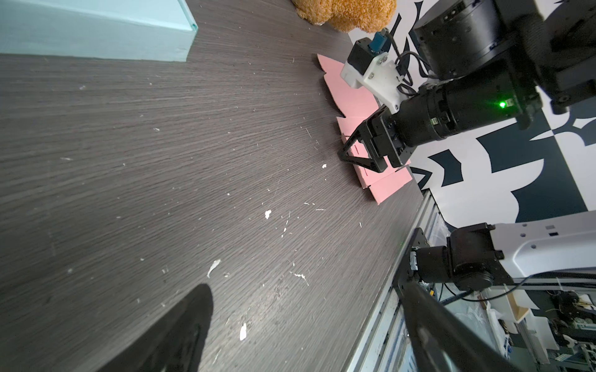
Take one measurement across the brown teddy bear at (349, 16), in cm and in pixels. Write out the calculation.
Actual size: about 18.7 cm
Endpoints: (299, 16), (392, 16)
Apparent size = 392 - 299 = 93 px
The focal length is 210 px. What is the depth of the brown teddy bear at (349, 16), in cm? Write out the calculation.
Distance from the camera = focal length * actual size / apparent size = 210 * 18.7 / 93 = 42.2 cm
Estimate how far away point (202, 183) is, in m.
0.202
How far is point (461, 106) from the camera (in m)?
0.210
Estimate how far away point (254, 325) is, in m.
0.195
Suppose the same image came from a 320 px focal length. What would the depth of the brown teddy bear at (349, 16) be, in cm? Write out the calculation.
Distance from the camera = focal length * actual size / apparent size = 320 * 18.7 / 93 = 64.3 cm
